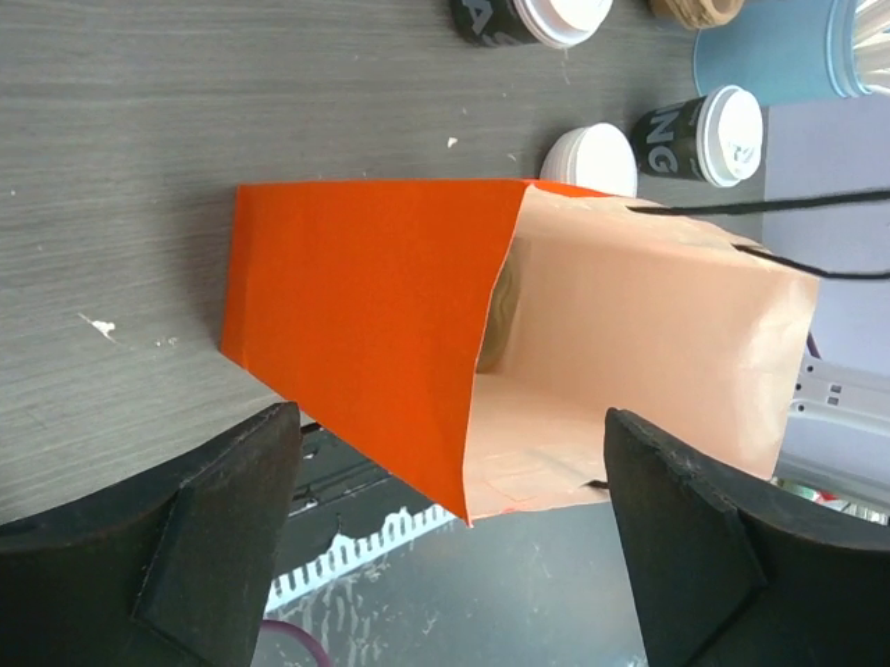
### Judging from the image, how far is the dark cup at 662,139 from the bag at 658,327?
My estimate is 29.3 cm.

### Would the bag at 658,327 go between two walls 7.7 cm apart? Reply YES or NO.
NO

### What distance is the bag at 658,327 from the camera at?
The depth is 35.3 cm.

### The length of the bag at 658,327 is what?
Around 33.7 cm, longest side.

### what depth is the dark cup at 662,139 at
Looks like 57.0 cm.

